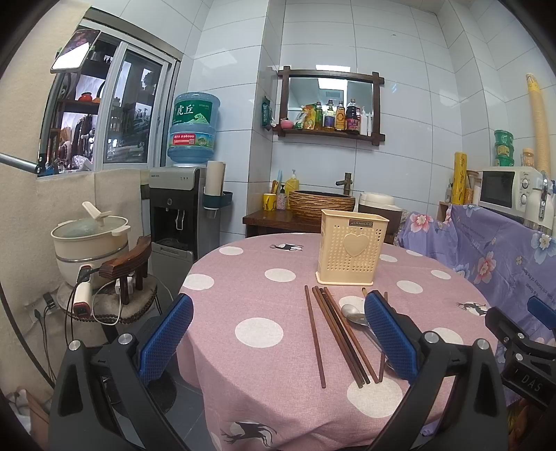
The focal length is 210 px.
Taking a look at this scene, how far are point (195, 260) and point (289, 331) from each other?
0.871 meters

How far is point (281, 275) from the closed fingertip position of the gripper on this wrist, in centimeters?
36.1

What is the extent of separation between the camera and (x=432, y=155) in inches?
46.62

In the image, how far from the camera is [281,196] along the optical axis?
1386 mm

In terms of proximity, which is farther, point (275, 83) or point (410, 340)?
point (275, 83)

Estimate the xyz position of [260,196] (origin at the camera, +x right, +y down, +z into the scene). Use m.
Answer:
(-0.115, -0.239, 1.375)

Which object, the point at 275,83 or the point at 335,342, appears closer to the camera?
the point at 335,342

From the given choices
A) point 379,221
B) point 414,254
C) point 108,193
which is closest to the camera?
point 379,221

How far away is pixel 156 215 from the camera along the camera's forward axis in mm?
1018

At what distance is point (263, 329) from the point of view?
0.300 meters

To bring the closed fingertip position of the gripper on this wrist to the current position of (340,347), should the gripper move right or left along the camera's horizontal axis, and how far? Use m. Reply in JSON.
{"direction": "right", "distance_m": 0.088}

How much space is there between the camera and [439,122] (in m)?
1.096

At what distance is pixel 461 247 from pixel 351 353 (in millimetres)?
1144

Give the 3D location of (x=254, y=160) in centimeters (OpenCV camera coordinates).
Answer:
(-14.1, -42.2, 119.3)

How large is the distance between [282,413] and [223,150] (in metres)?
1.226

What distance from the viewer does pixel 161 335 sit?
72 mm

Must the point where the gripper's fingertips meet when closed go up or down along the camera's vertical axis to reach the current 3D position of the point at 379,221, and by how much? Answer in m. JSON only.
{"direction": "up", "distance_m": 0.059}

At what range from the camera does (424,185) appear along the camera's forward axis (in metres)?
1.258

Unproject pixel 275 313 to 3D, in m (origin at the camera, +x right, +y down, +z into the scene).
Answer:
(-0.006, 0.137, 0.344)

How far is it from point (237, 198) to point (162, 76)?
0.926 metres

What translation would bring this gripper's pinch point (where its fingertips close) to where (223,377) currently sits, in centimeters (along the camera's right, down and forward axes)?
(-6.4, 13.6, 7.2)

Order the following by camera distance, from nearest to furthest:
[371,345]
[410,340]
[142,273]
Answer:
[410,340], [371,345], [142,273]

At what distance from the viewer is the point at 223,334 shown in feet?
0.919

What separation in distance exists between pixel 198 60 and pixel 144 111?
0.540m

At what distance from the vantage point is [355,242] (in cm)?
42.5

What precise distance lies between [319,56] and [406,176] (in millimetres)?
1130

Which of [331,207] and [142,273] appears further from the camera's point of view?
[331,207]
